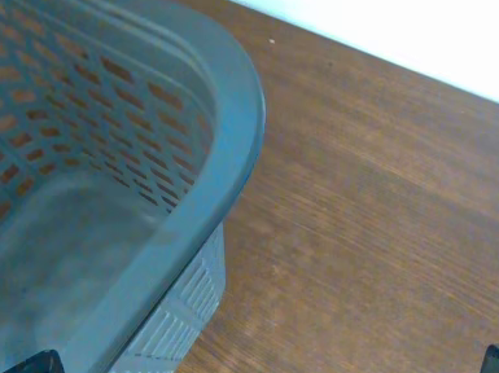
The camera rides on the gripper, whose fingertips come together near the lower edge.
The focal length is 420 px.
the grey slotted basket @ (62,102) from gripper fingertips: 332 mm
